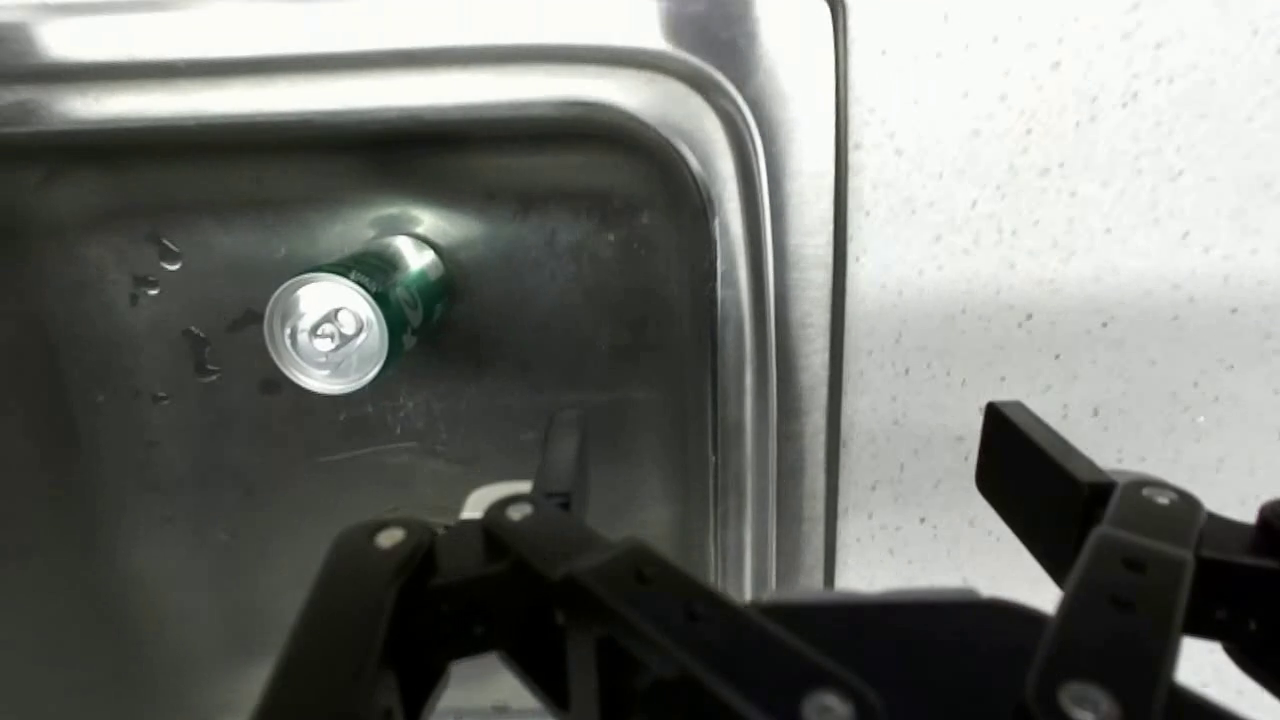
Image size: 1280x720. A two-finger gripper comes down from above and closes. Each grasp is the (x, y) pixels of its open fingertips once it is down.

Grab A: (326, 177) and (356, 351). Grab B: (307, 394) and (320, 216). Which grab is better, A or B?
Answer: B

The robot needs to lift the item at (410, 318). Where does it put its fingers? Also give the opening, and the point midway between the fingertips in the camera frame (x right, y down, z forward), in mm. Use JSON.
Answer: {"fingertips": [[300, 249], [402, 381]], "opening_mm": 76, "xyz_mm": [-138, -16, 344]}

